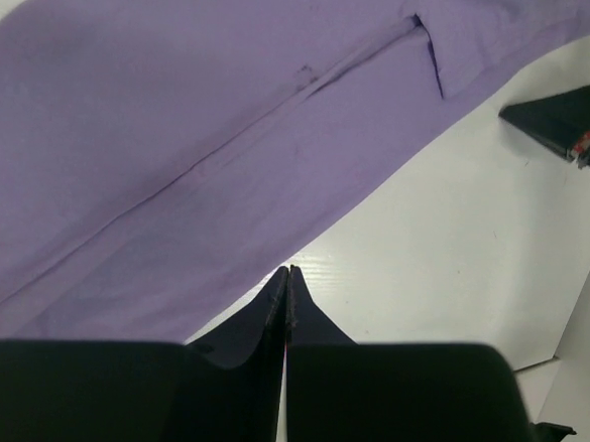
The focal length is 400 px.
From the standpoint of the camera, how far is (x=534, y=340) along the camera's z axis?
674 millimetres

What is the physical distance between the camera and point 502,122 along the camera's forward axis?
42.9cm

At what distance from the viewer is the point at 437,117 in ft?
1.220

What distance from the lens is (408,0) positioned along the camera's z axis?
1.025 ft

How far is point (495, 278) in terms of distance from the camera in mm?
530

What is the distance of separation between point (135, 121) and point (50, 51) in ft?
0.171

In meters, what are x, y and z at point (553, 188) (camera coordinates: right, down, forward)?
(0.358, -0.045, 0.538)

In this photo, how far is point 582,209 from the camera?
2.008 feet

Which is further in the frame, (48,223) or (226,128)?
(226,128)

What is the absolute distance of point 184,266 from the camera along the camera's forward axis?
284 mm

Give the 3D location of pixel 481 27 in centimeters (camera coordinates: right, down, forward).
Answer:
(17.3, -18.0, 36.4)

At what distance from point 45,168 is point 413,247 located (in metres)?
0.330

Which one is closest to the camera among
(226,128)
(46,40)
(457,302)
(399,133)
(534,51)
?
(46,40)

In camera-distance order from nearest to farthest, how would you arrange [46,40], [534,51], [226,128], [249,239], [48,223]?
1. [46,40]
2. [48,223]
3. [226,128]
4. [249,239]
5. [534,51]

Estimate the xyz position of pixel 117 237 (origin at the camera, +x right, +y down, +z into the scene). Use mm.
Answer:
(-113, 10, 253)

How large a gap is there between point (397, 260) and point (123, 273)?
263mm

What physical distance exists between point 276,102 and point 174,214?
0.106m

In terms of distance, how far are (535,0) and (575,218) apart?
0.366 metres

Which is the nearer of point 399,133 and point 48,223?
point 48,223

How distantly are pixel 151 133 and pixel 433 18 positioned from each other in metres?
0.250

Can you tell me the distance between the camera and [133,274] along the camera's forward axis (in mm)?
266

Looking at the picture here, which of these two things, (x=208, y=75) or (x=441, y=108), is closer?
(x=208, y=75)

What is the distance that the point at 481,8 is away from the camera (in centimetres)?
35.6
